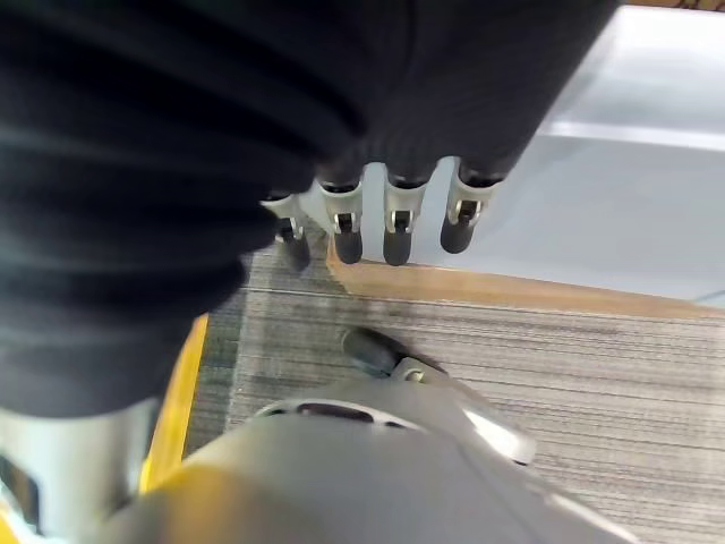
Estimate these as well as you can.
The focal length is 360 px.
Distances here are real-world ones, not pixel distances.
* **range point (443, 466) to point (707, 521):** 24.8 inches
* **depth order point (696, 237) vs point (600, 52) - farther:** point (696, 237)
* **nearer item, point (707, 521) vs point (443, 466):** point (443, 466)
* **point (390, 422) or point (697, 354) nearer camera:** point (390, 422)
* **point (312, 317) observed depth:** 23.1 inches
